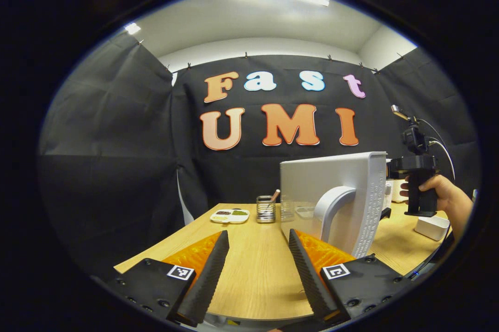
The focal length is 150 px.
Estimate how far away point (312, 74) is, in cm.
87.0
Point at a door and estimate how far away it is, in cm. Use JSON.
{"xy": [334, 193], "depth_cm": 15.0}
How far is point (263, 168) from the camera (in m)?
0.925
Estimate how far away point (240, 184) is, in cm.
95.2
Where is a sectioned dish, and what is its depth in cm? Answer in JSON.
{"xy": [229, 215], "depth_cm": 60.8}
